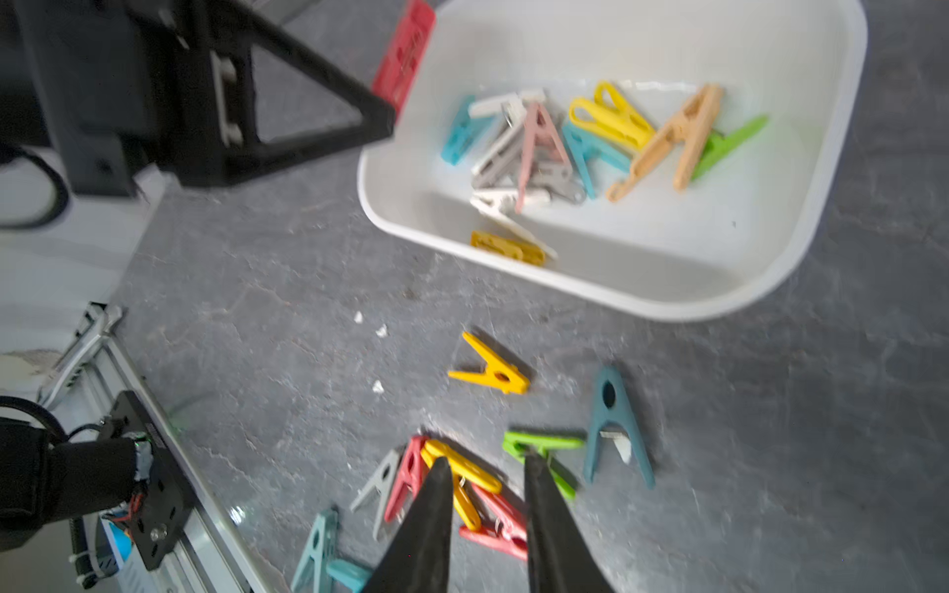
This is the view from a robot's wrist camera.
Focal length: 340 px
Q: Counting everything to the gripper's right as seen by the camera, is the yellow plastic clothespin at pixel (618, 124) one of the things counted? Format: JSON
A: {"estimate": "yes"}
Q: If the image gets a direction arrow showing which way the yellow plastic clothespin at pixel (618, 124) must move to reach the gripper, does it point right or left? Format: JSON
A: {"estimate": "left"}
Q: From the middle of the image, which direction, right or left, should a sideways sweep go so that it meets the white plastic storage box at pixel (670, 256) on its way to the border? Format: JSON
A: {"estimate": "right"}
Q: From the camera's view, if the gripper moved a little leftward, would the space between it and the teal plastic clothespin at pixel (588, 147) get larger or smaller? Format: JSON
A: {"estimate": "larger"}
